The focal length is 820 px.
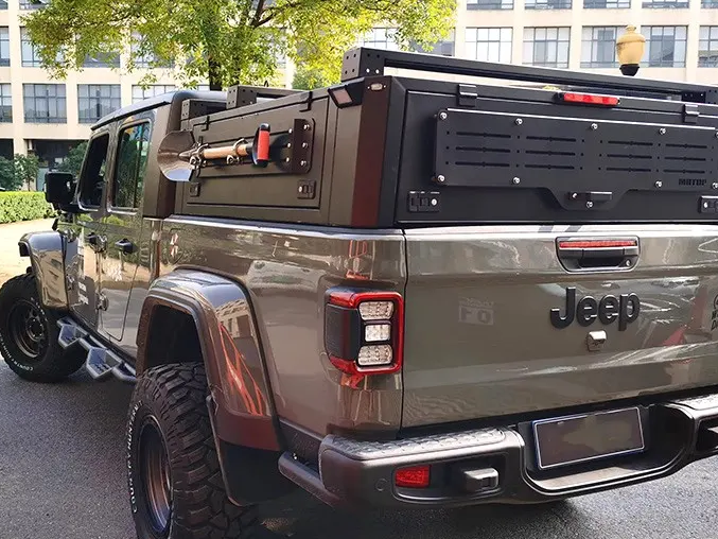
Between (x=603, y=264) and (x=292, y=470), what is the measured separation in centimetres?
133

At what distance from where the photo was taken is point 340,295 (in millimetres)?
2537

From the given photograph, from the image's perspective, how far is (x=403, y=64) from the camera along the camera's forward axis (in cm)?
275

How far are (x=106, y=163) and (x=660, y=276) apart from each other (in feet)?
11.0

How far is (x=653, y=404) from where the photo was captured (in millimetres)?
3171

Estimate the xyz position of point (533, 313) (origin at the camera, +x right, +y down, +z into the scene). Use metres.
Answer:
(0.60, 0.15, 2.84)

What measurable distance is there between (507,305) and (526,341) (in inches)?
6.1

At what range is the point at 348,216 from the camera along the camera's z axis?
2.65m

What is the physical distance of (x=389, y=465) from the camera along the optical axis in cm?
249

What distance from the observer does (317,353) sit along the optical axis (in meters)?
2.68

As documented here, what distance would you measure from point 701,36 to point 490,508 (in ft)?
185

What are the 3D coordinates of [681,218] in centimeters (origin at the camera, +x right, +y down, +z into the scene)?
(128, -20, 333)

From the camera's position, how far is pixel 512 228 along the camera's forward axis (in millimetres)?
2840

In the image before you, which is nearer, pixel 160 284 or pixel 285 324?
pixel 285 324

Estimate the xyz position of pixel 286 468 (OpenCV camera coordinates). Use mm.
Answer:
(-251, 691, 2833)

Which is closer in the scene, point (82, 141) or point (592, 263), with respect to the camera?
point (592, 263)

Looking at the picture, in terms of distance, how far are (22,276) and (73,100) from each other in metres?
53.4

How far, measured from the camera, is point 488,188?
2.83m

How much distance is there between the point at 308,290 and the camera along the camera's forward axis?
8.96 feet

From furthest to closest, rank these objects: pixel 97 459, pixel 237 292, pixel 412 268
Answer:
pixel 97 459
pixel 237 292
pixel 412 268

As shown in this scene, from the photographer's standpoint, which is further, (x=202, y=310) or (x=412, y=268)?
(x=202, y=310)

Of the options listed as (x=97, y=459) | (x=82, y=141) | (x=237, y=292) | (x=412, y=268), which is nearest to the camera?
(x=412, y=268)

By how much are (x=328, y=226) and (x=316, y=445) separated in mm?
737
